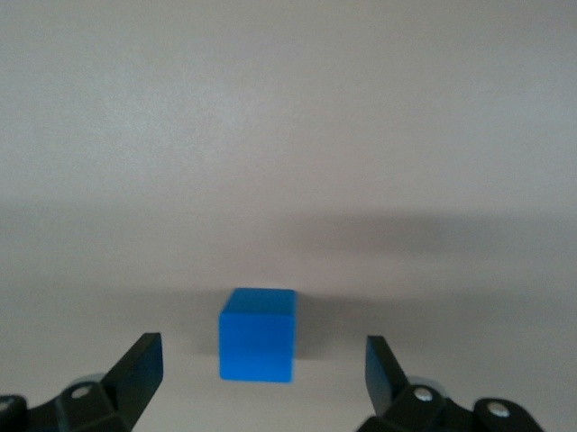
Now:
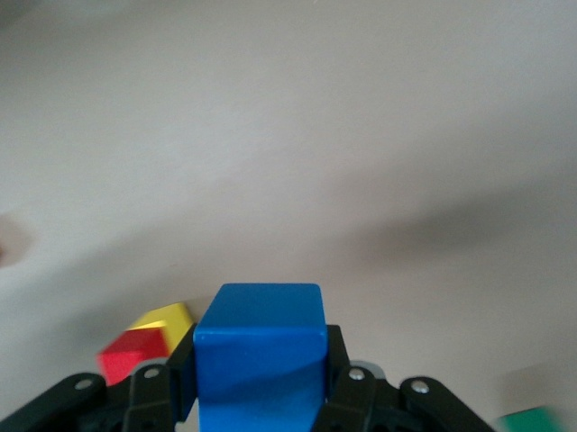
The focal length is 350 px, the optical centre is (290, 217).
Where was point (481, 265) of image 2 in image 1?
hidden
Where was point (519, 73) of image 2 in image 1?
[345, 142]
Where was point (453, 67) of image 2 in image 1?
[272, 98]
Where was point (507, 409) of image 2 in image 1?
out of view
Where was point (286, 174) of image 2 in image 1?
[19, 141]
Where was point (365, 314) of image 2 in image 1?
[67, 365]
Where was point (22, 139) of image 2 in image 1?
out of view
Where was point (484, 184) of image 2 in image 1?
[261, 261]
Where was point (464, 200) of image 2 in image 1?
[232, 270]
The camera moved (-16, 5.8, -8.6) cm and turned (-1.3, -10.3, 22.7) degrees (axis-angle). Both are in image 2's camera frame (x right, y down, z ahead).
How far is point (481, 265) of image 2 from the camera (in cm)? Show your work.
In image 1: hidden, so can't triangulate
Depth ≈ 37.2 cm
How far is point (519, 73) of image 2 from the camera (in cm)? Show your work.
In image 1: (345, 142)
Lens distortion: small
With the camera's turn undone = (345, 142) rotated by (1.3, 10.3, -22.7) degrees = (374, 102)
Parallax in x = 374 − 519 = -145 px
Pixels from centre = 374 − 290 = 84 px
Depth = (focal length × move right − pixels from centre × move ahead) ÷ parallax = (350 × (-16) − 84 × (-8.6)) ÷ (-145) = (-5600 − (-722.4)) ÷ (-145) = -4877.6 ÷ (-145) = 33.6 cm
